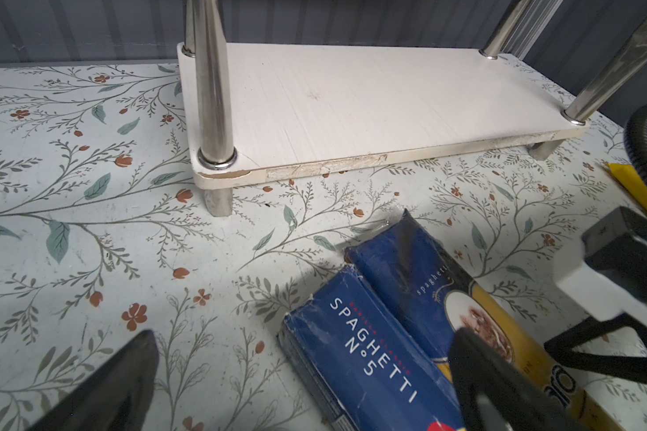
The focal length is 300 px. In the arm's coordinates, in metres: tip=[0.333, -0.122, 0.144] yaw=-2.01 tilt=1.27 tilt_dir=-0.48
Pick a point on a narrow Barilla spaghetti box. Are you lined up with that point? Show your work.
Narrow Barilla spaghetti box: pixel (384, 395)
Spot straight below the gripper: (269, 423)
Error right in the image ~ 0.062 m
Error up in the image ~ 0.007 m
Image right, in the arm's axes = (cos(yaw), sin(yaw)) = (cos(-2.01), sin(-2.01)) = (-0.425, -0.905)
Image up, in the arm's axes = (-sin(yaw), cos(yaw)) = (0.905, -0.425)
Move = error right * image right + error up * image up = 0.062 * (-0.425, -0.905) + 0.007 * (0.905, -0.425) = (-0.020, -0.059) m
Target = tip + move = (0.333, -0.122) + (-0.020, -0.059) = (0.313, -0.181) m
Distance to move = sqrt((-0.020)**2 + (-0.059)**2) = 0.062 m
Lined up (within 0.02 m)? 0.062 >= 0.02, so no
